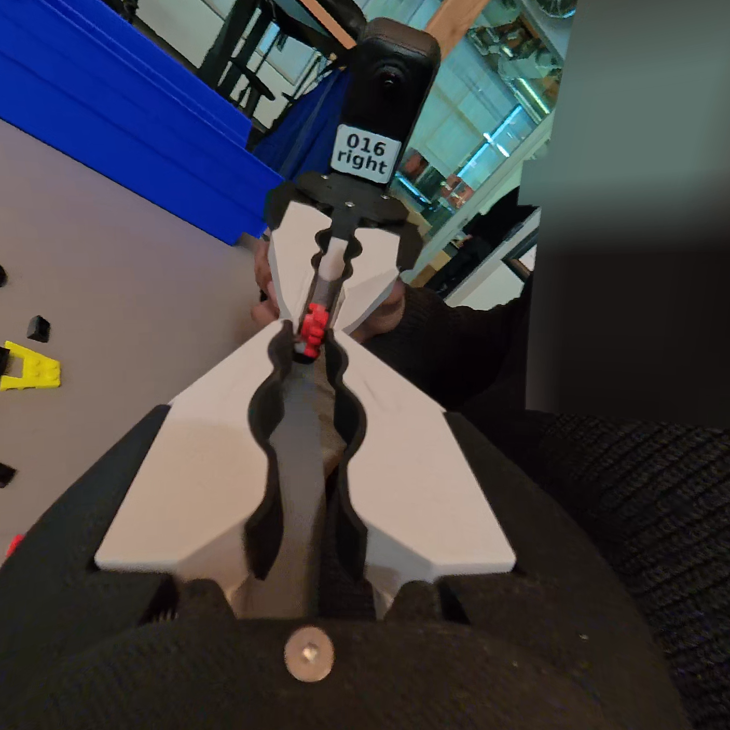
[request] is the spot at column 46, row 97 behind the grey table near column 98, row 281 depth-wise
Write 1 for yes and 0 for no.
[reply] 1
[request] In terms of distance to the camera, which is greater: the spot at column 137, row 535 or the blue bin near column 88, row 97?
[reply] blue bin near column 88, row 97
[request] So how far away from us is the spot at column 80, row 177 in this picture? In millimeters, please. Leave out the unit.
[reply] 355
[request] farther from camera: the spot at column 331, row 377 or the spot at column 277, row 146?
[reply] spot at column 277, row 146
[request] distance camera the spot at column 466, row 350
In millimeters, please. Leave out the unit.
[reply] 405
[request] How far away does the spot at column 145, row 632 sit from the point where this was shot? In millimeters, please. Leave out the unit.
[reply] 48
